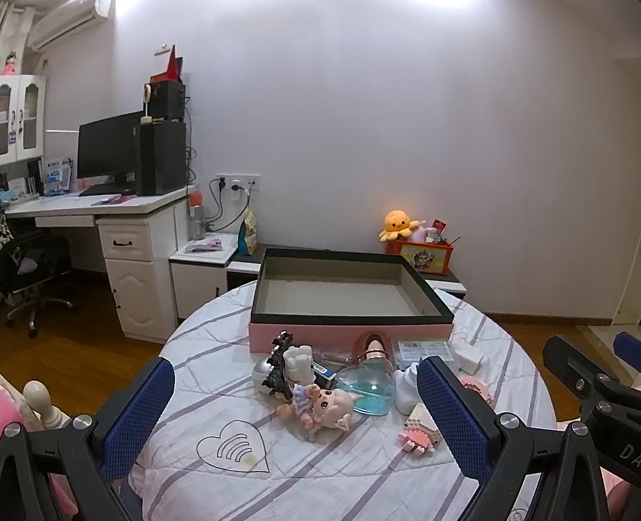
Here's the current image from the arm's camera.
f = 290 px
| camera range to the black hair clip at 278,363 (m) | 0.3 |
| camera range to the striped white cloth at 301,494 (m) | 0.2 |
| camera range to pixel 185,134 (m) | 1.4 |
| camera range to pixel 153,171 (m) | 1.2 |
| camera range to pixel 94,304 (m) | 1.5 |
